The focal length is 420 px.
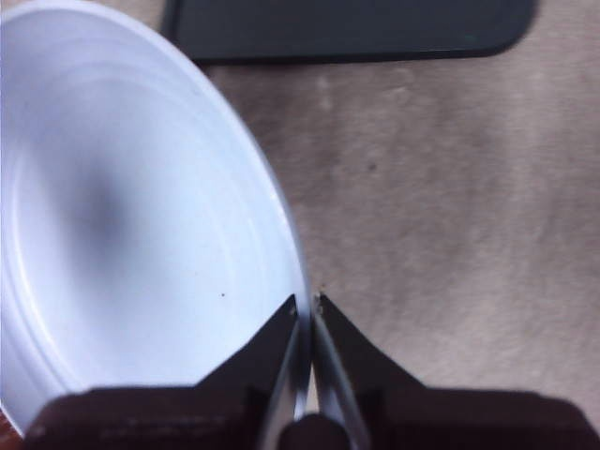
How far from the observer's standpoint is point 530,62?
230mm

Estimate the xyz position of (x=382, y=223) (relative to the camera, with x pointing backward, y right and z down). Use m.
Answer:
(-0.253, 0.045, 0.000)

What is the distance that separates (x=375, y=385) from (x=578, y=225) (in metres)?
0.18

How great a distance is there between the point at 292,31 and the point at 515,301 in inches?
8.77

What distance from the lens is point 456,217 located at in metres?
0.24

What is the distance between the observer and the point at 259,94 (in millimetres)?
304

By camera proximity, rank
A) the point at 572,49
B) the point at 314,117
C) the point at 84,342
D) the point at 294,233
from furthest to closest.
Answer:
the point at 314,117 → the point at 572,49 → the point at 84,342 → the point at 294,233

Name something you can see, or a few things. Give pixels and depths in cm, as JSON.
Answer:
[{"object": "plate", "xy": [123, 226], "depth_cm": 18.4}]

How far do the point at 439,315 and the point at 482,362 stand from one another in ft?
0.10

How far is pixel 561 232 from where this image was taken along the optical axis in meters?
0.21

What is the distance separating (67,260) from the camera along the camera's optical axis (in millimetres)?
199

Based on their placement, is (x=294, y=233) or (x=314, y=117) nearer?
(x=294, y=233)

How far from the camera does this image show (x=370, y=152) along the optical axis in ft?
0.86

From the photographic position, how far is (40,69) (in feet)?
0.53

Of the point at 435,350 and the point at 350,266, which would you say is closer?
the point at 435,350

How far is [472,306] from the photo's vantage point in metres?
0.23

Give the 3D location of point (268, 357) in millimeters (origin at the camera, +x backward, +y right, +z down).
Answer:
(-90, -8, 29)

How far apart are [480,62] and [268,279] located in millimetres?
183
